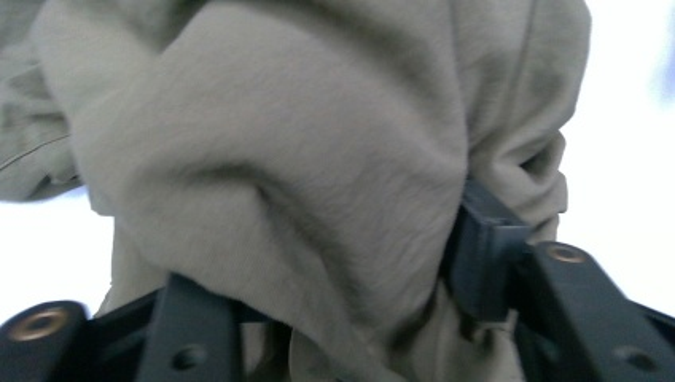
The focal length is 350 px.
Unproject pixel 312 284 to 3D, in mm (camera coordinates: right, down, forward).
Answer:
(-5, 20, 74)

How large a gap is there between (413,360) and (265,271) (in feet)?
0.152

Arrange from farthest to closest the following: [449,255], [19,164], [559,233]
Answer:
[559,233], [19,164], [449,255]

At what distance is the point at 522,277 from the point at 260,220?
5.7cm

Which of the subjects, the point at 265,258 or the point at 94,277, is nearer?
the point at 265,258

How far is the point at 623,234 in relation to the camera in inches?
6.68

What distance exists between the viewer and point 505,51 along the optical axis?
0.272ft

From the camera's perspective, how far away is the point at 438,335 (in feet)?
0.280

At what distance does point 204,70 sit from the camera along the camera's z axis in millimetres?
66

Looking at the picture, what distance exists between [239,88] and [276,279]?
38mm

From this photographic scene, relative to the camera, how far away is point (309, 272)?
74 millimetres

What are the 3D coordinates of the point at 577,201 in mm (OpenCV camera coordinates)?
(121, 5, 174)

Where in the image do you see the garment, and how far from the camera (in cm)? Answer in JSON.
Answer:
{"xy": [319, 182], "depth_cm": 6.8}

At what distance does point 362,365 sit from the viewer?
0.260ft

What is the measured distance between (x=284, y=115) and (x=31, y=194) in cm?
16.1

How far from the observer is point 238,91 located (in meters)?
0.066

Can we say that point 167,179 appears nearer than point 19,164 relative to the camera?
Yes

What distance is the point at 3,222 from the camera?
160mm
